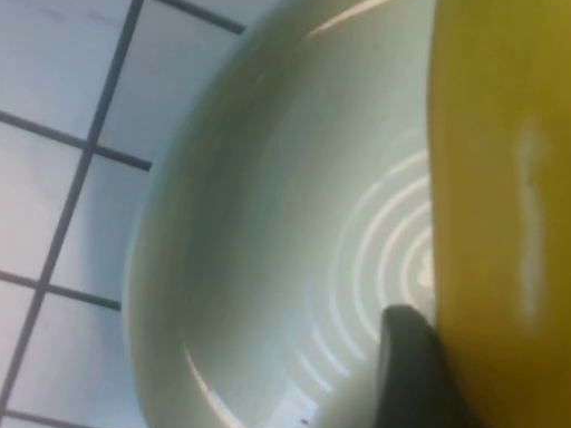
Operator: the depth at the surface at (87,191)? Reply in plain English.
Robot: From where the picture was taken, the surface at (87,191) is about 175mm away.
Operator: How far off is the mint plate at (260,231) from whoever took this picture? Reply in plain English.
Robot: The mint plate at (260,231) appears at a camera distance of 183mm.
Operator: Depth to the surface at (270,19), please. Reply in plain English.
Robot: The camera's distance to the surface at (270,19) comes out to 165mm.
Operator: the depth at the surface at (414,109)? Reply in plain English.
Robot: Seen from the camera, the surface at (414,109) lies at a depth of 181mm.
Operator: Depth to the surface at (12,93), please. Reply in plain English.
Robot: The surface at (12,93) lies at roughly 165mm from the camera.
Operator: How far does the camera sit from the surface at (269,171)? Reply in plain English.
Robot: Seen from the camera, the surface at (269,171) lies at a depth of 179mm.
Operator: What's the distance to the surface at (399,278) from the camera position? Reply in plain English.
Robot: The surface at (399,278) appears at a camera distance of 195mm.
